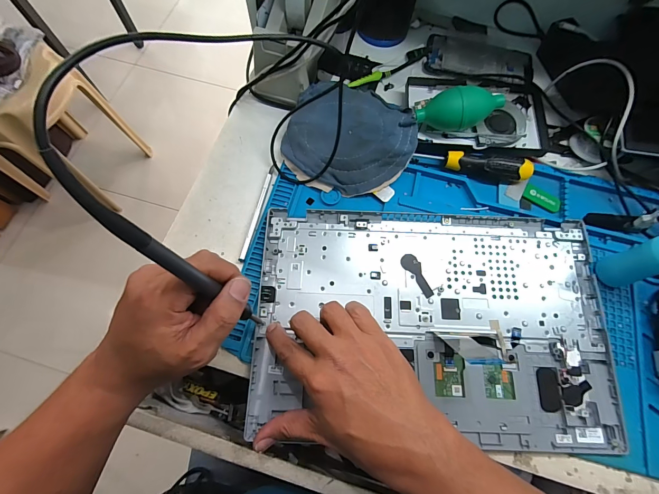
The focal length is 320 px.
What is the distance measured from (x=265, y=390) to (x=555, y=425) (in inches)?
11.17

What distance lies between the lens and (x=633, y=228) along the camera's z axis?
15.08 inches

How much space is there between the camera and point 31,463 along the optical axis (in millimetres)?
233

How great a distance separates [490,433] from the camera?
1.009 ft

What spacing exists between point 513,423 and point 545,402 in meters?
0.040

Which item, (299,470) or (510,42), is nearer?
(299,470)

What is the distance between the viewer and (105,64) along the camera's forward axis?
1381 millimetres

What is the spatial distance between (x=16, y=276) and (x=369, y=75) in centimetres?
140.2

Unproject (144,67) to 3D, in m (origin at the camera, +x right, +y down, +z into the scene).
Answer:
(-0.853, -0.829, 1.487)

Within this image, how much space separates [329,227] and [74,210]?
129.6cm

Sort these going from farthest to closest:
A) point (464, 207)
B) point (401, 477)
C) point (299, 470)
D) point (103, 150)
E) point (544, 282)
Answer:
point (103, 150)
point (464, 207)
point (544, 282)
point (299, 470)
point (401, 477)

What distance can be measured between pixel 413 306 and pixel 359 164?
0.596ft

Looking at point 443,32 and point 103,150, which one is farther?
point 103,150

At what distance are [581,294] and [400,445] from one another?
0.897 ft

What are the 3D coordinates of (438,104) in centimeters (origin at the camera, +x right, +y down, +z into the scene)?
(13.2, -17.2, 39.0)

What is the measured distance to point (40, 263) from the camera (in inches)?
46.67

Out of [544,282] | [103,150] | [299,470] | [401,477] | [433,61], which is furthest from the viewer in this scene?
[103,150]

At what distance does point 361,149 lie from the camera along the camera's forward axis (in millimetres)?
398

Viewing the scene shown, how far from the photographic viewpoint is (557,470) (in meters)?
0.307

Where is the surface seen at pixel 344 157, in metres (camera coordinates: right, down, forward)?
(0.019, -0.110, 0.396)

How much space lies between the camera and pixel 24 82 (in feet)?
2.675

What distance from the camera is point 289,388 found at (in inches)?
12.44

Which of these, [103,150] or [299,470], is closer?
[299,470]
